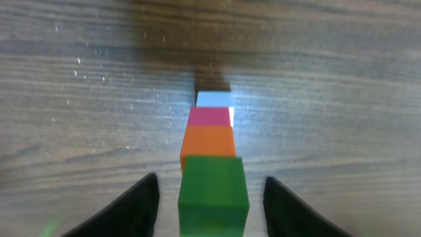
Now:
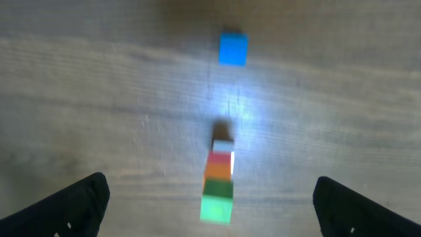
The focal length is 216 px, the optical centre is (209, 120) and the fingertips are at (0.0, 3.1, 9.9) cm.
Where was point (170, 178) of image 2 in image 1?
[138, 157]
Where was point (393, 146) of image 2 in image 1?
out of view
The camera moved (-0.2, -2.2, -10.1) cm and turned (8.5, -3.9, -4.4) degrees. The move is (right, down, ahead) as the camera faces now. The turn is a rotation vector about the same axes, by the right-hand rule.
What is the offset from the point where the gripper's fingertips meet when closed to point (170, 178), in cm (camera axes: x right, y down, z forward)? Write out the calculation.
Match in image 1: (138, 157)
Lens distortion: small
Corrected for the turn = (138, 157) rotated by (-8.5, 3.9, 4.4) degrees = (148, 185)
Disparity in x = 148 − 170 = -22 px
Pixels from centre = 148 − 209 = -61 px
Depth = (focal length × move right − pixels from centre × move ahead) ÷ disparity = (216 × (-0.2) − (-61) × (-10.1)) ÷ (-22) = (-43.2 − 616.1) ÷ (-22) = -659.3 ÷ (-22) = 30.0 cm
Right of the camera = (x − centre x) × depth ÷ focal length = (170 − 209) × 30.0 ÷ 216 = -5.4 cm
Down from the camera = (y − centre y) × depth ÷ focal length = (178 − 120) × 30.0 ÷ 216 = 8.1 cm
Offset = (right, down, depth) − fingertips = (-5.4, 8.1, 30.0) − (0.0, 3.1, 9.9) = (-5.4, 5.0, 20.1) cm
Would closing now pinch that exact spot? no
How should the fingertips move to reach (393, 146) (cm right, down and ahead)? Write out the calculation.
Match in image 1: out of view, so can't triangulate
Estimated depth ≈ 24.9 cm
Right of the camera ≈ 21.5 cm
Down from the camera ≈ 3.0 cm
Offset = (right, down, depth) − fingertips = (21.5, 3.0, 24.9) − (0.0, 3.1, 9.9) = (21.5, -0.1, 15.0) cm
Would closing now pinch that exact spot? no
